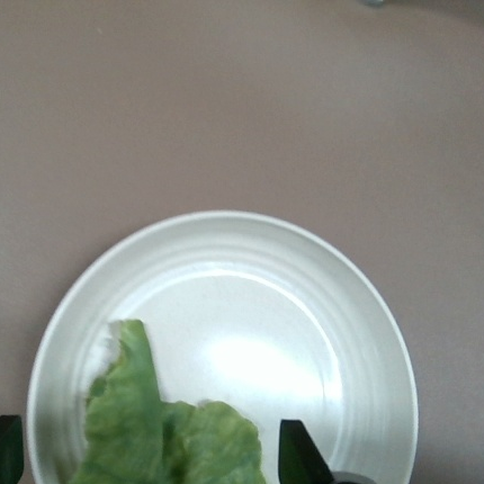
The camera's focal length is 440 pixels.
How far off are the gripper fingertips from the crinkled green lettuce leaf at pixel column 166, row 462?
0.065 meters
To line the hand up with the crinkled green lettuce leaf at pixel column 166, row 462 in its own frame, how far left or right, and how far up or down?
0.004 meters right; 0.037 meters down
